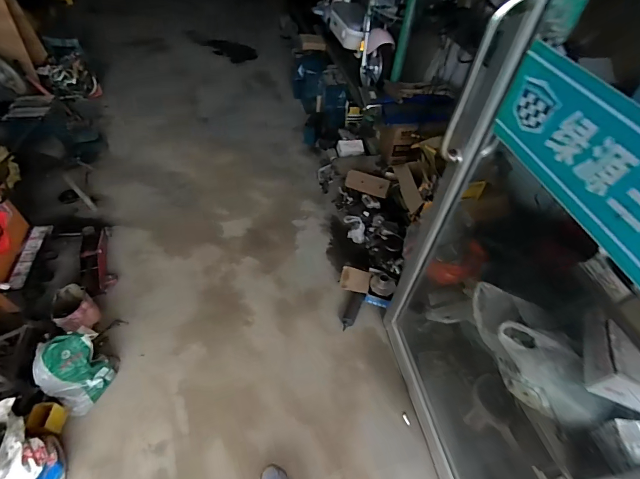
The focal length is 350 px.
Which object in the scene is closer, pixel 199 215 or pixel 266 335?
pixel 266 335

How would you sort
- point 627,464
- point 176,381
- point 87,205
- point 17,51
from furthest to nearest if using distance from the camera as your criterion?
point 17,51 → point 87,205 → point 176,381 → point 627,464

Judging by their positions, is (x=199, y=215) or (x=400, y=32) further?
(x=199, y=215)

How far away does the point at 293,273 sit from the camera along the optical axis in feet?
5.384

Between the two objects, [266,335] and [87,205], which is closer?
[266,335]

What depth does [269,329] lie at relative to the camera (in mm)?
1477

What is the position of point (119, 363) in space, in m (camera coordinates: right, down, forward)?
(-0.771, 0.475, 1.349)

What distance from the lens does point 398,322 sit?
137.8cm

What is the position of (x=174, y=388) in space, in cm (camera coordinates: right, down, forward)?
(-54.1, 55.5, 130.7)

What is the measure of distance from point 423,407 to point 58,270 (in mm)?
1575

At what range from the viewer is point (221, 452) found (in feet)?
3.946

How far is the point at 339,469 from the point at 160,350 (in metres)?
0.788

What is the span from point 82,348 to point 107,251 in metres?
0.605

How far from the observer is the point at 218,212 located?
1.805 m

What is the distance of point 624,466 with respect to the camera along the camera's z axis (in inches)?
29.18

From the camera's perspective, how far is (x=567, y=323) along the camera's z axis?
105.9cm

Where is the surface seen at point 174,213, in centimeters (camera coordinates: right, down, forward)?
(-73.7, -13.3, 178.0)

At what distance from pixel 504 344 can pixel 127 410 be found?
4.087 ft

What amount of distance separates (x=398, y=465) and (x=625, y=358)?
786 mm

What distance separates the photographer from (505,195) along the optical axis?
1.353m

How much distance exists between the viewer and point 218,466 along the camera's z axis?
1.177 metres

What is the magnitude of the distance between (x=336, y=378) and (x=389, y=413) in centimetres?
22.5

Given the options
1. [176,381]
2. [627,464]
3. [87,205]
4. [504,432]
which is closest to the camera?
[627,464]
